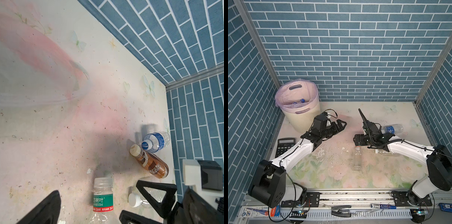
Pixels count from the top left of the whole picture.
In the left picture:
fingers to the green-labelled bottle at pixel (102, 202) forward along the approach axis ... 3.7 in.
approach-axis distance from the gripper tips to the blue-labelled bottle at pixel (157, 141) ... 11.5 in.
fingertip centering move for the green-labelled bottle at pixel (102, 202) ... Left by 1.4 in; down by 6.0 in.
